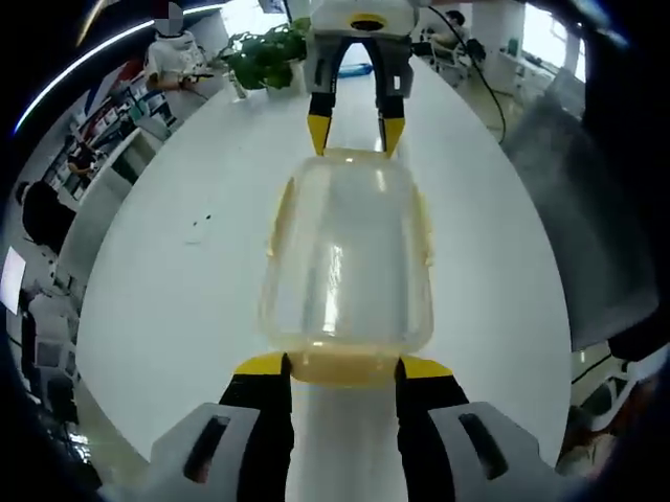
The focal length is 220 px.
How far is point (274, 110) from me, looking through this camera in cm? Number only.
55.0
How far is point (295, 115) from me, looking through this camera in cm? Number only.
50.3
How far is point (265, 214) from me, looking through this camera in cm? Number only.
33.4
